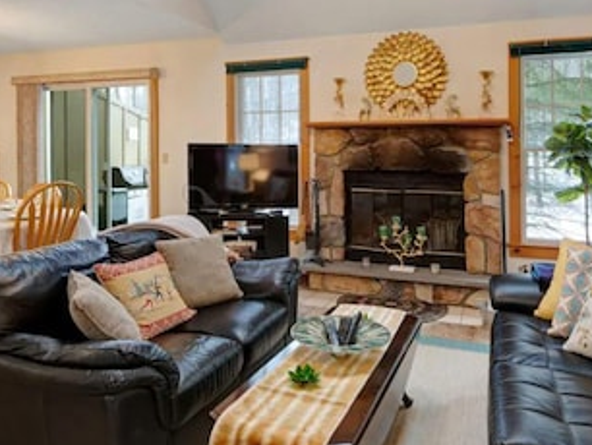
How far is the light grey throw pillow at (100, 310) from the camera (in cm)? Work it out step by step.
Edges: (69, 274), (143, 339)
Actual size ≈ 39.9 cm
Size in the image = sqrt((143 - 69)^2 + (339 - 274)^2) = 98 px
Focal length ≈ 520 px
Distance = focal length * actual size / size in the image = 520 * 39.9 / 98 = 211.7 cm
